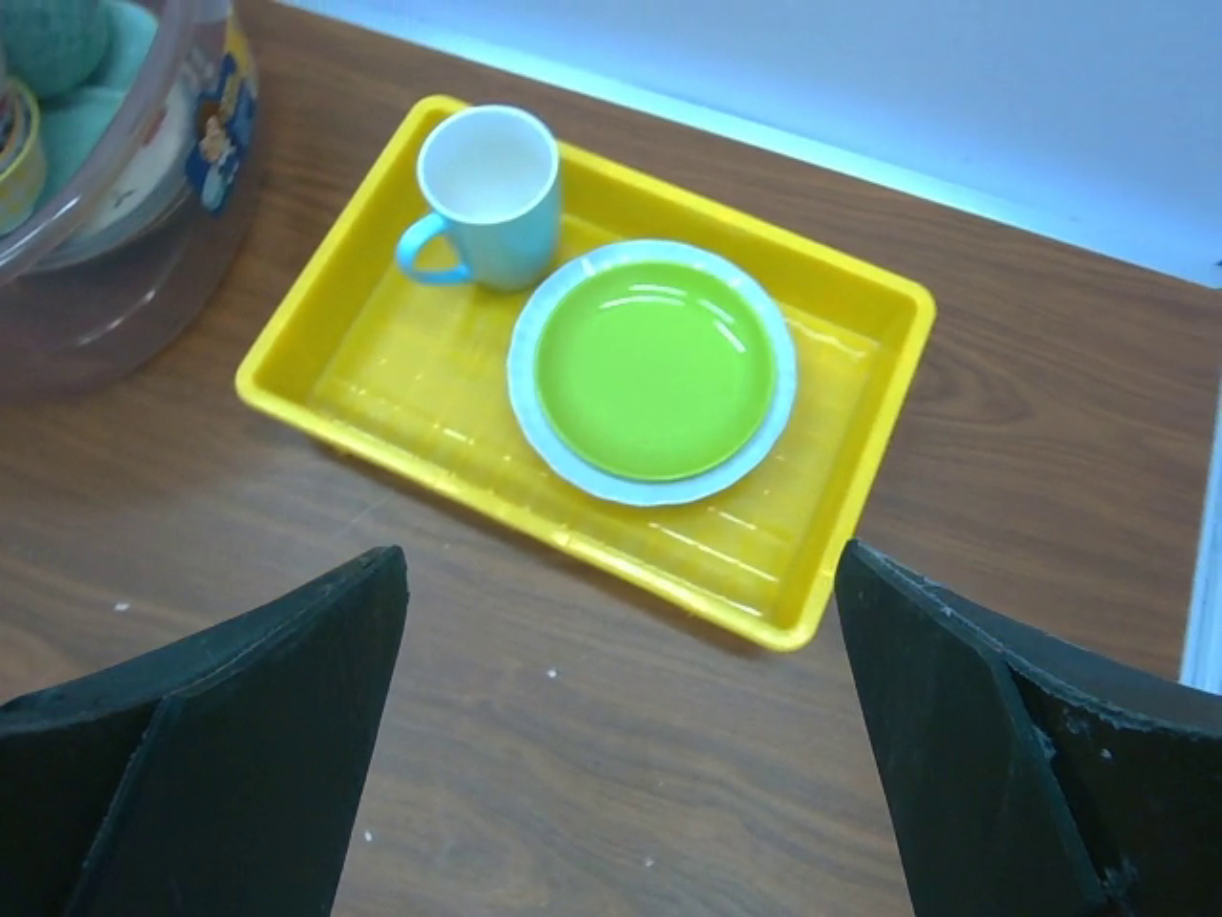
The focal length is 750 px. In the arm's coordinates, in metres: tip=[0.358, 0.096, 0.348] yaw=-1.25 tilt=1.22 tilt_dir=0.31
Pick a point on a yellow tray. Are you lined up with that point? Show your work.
Yellow tray: pixel (375, 362)
Where the gripper would land, going straight down: (618, 678)
Offset right in the image ≈ -0.167 m
Offset up in the image ≈ 0.209 m
Image right, in the arm's axes = (cos(yaw), sin(yaw)) = (cos(-1.25), sin(-1.25)) = (0.315, -0.949)
Image up, in the arm's axes = (-sin(yaw), cos(yaw)) = (0.949, 0.315)
Move = offset right × image right + offset up × image up = -0.167 × (0.315, -0.949) + 0.209 × (0.949, 0.315) = (0.146, 0.224) m
Goal = tip + move = (0.358, 0.096) + (0.146, 0.224) = (0.504, 0.320) m
Length of the move = √(0.146² + 0.224²) = 0.267 m
Lined up (within 0.02 m)? 0.267 ≥ 0.02, so no
